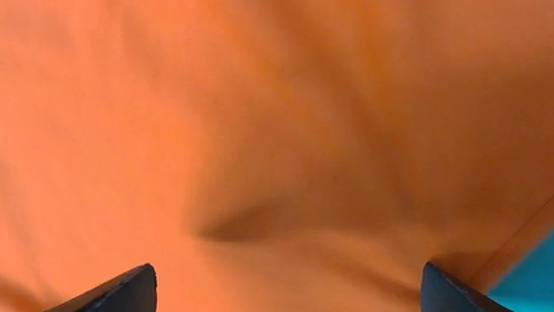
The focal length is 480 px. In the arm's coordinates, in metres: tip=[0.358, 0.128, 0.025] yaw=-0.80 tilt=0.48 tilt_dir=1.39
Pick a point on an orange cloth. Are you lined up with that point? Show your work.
Orange cloth: pixel (284, 119)
Going straight down, the gripper lands at: (297, 259)
Gap right in the picture ≈ -0.004 m
Gap up in the picture ≈ 0.048 m
Picture right, in the arm's axes = (cos(yaw), sin(yaw)) = (cos(-0.80), sin(-0.80)) = (0.697, -0.717)
Picture up, in the arm's axes = (-sin(yaw), cos(yaw)) = (0.717, 0.697)
Move = gap right * picture right + gap up * picture up = -0.004 * (0.697, -0.717) + 0.048 * (0.717, 0.697) = (0.032, 0.036) m
Target = tip + move = (0.358, 0.128) + (0.032, 0.036) = (0.390, 0.164) m
Length of the move = sqrt(0.032^2 + 0.036^2) = 0.048 m
Lined up (within 0.02 m)? 0.048 >= 0.02, so no
